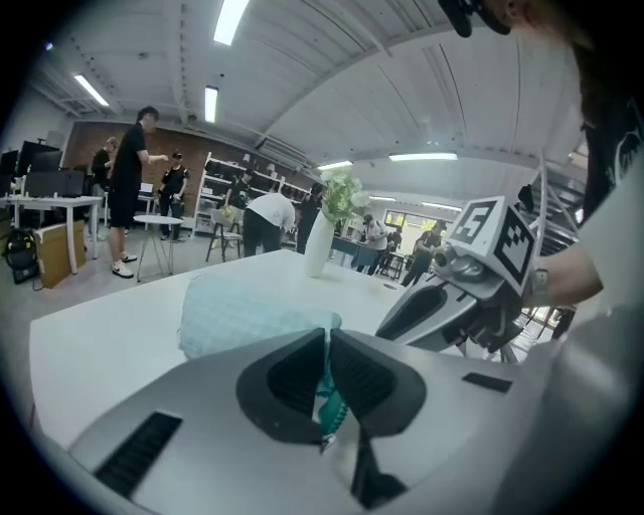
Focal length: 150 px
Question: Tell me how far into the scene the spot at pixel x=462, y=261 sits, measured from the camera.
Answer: 0.4 feet

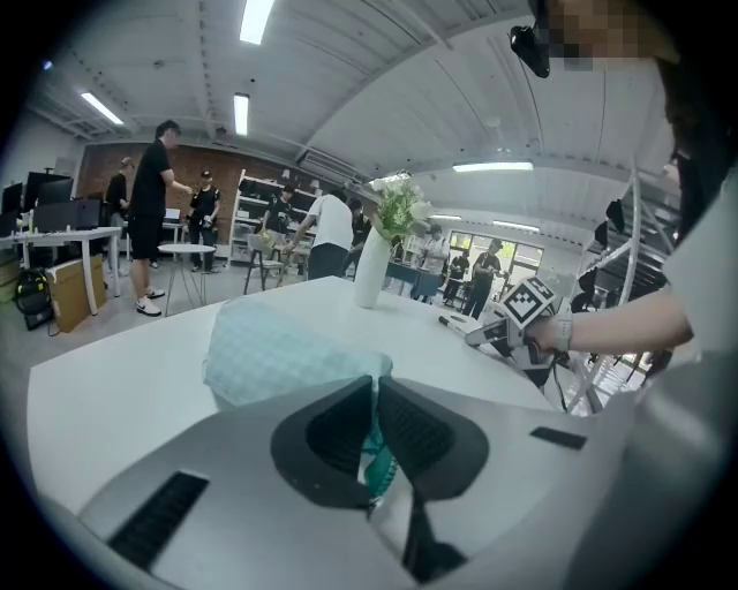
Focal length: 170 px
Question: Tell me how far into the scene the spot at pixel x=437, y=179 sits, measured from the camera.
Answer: 11.2 feet

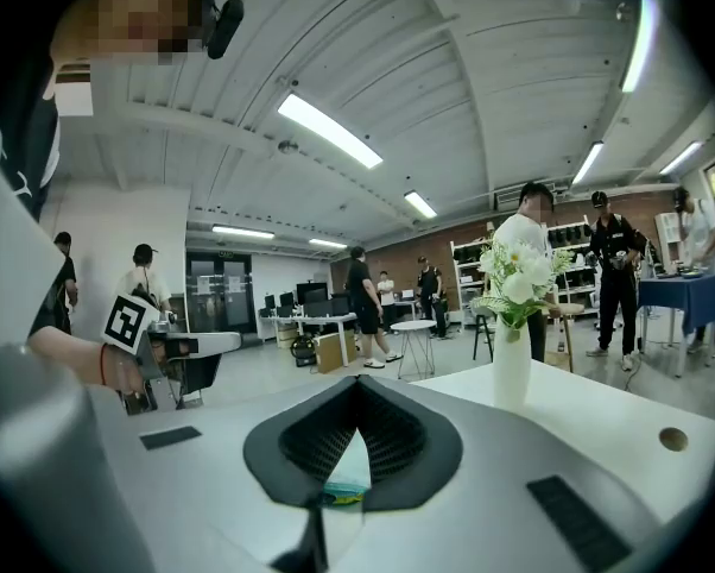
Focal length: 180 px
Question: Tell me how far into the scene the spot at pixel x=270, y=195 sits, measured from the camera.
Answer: 8.9 feet

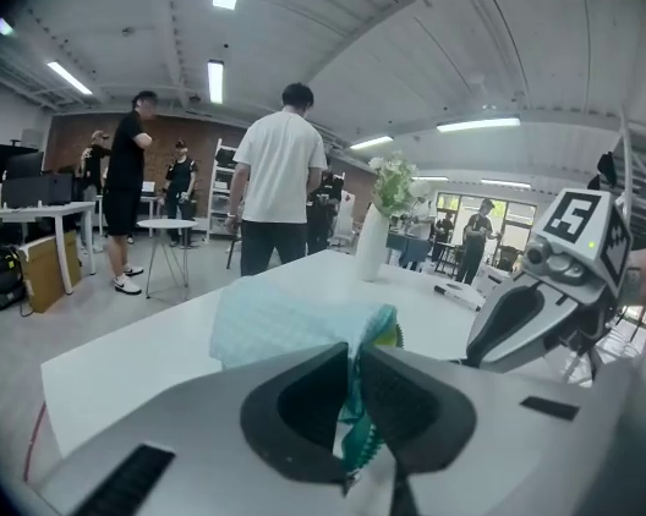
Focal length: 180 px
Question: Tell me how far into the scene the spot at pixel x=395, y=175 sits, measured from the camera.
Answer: 1.2 feet

